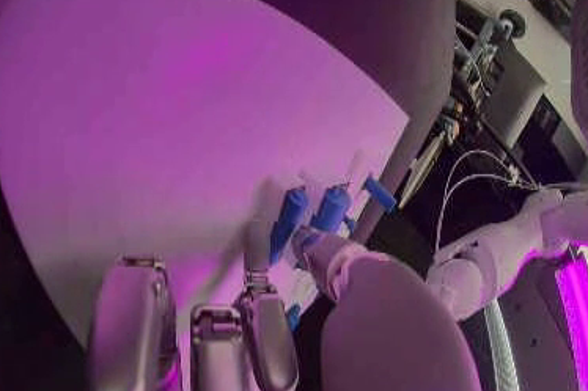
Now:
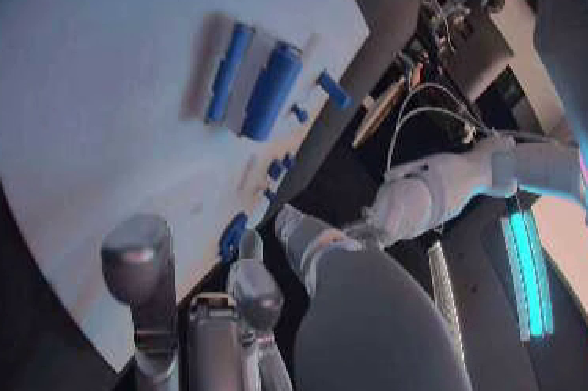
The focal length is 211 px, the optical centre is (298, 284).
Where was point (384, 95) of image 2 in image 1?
[426, 151]
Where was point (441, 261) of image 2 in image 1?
[497, 315]
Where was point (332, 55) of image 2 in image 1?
[375, 160]
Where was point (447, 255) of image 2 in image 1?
[503, 307]
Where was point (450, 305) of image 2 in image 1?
[509, 362]
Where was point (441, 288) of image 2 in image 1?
[498, 344]
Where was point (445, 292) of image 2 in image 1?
[504, 349]
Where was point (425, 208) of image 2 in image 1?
[476, 289]
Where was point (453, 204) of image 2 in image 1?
[505, 278]
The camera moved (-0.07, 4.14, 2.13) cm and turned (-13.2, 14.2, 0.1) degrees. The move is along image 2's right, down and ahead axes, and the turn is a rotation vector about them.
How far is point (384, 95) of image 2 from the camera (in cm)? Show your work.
Same point in image 1: (426, 151)
Lens distortion: too large to triangulate
Depth by eye ~ 129.7 cm
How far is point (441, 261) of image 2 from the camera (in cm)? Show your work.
Same point in image 1: (497, 315)
Lens distortion: too large to triangulate
Depth by eye ~ 262.7 cm
